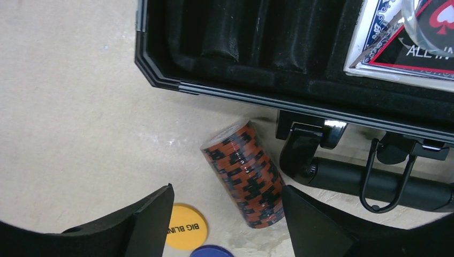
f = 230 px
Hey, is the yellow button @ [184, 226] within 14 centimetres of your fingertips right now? Yes
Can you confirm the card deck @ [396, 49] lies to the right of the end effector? Yes
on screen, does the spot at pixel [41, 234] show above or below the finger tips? The spot at pixel [41, 234] appears below the finger tips in the picture.
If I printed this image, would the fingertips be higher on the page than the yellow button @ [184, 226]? Yes.
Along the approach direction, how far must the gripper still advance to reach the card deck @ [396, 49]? 33 millimetres in the pointing direction.
